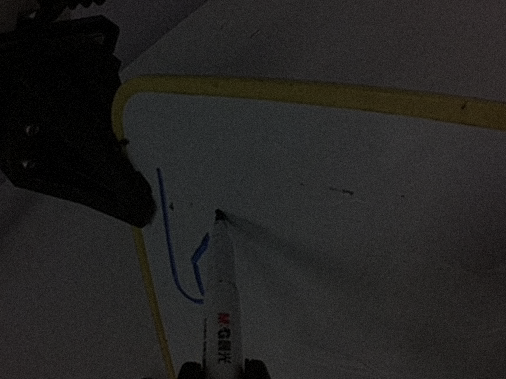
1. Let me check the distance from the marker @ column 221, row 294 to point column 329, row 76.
33.0 cm
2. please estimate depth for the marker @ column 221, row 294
11.0 cm
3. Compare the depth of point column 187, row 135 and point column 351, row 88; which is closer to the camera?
Point column 351, row 88
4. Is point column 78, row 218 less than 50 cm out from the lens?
Yep
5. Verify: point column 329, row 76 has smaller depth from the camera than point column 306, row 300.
Nope
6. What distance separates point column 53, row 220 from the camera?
42.5 cm
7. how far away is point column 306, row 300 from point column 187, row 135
6.9 cm
